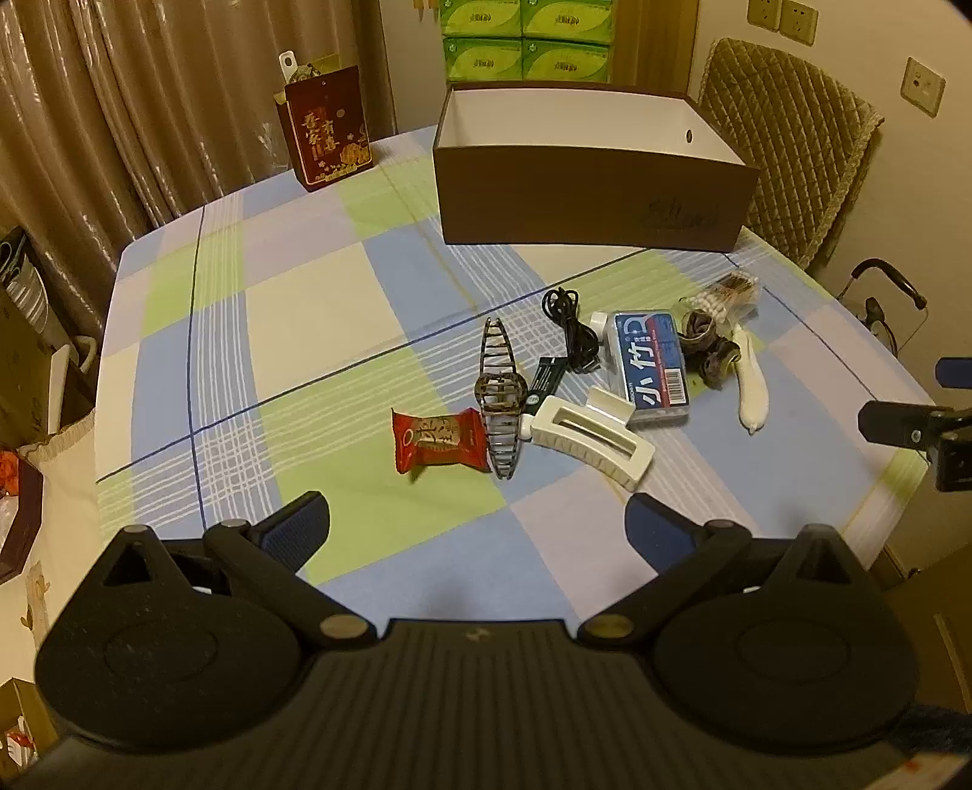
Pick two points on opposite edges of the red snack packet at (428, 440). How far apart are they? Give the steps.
Real size: about 6.4 cm
Opposite edges: (395, 441), (485, 439)
Apparent size = sqrt((485 - 395)^2 + (441 - 439)^2) = 90 px
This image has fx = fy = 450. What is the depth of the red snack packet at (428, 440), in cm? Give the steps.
Depth = focal length * real size / apparent size = 450 * 6.4 / 90 = 32.0 cm
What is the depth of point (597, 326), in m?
0.38
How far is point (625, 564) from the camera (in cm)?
27.3
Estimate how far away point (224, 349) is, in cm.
39.3
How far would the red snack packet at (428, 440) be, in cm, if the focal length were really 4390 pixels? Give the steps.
Depth = focal length * real size / apparent size = 4390 * 6.4 / 90 = 312.2 cm
